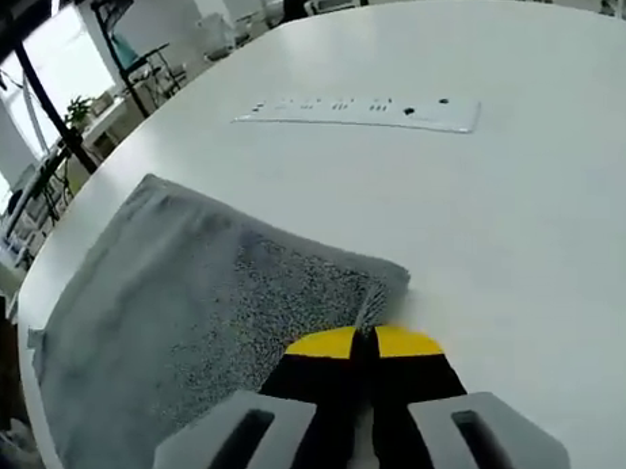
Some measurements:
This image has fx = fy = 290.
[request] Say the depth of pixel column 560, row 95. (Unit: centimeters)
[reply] It's roughly 17.0 cm from the lens.
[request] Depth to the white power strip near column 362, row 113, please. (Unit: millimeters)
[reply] Somewhere near 253 mm.
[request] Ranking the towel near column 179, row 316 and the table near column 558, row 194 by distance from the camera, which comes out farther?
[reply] The towel is further.
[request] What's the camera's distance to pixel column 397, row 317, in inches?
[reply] Roughly 5.2 in from the viewpoint.
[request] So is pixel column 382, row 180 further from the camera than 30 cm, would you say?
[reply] no
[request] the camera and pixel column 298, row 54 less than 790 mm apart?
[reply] yes
